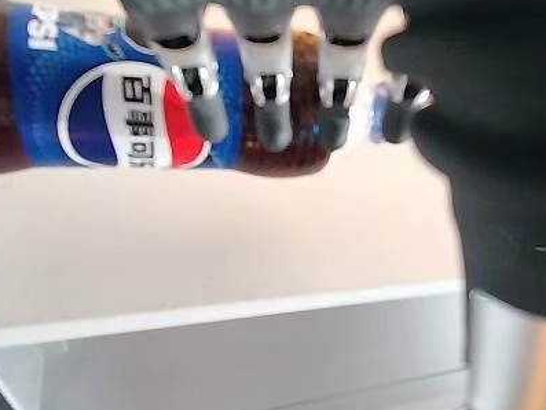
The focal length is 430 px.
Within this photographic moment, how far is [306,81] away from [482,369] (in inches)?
4.31

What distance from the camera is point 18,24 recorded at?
0.17 m

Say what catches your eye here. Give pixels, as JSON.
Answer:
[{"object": "cola bottle", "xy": [80, 119]}]

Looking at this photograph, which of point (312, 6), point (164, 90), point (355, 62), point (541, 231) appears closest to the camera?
point (541, 231)

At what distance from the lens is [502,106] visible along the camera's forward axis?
64 mm

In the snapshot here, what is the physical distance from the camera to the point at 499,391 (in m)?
0.09

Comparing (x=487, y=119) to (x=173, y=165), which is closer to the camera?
(x=487, y=119)

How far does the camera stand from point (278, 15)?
0.10m

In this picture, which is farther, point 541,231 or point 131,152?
point 131,152

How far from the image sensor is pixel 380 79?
0.38 metres

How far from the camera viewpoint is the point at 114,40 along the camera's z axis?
0.17m

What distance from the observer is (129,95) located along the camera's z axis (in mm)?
164

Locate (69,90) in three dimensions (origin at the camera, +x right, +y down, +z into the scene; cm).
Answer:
(-6.8, -3.8, 16.3)

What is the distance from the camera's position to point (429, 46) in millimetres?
66

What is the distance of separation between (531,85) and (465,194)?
2.3 cm

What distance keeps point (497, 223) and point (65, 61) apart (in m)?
0.15

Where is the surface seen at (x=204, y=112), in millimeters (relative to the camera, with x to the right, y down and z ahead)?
(-20, -27, 135)

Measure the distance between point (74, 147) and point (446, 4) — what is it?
14.6cm
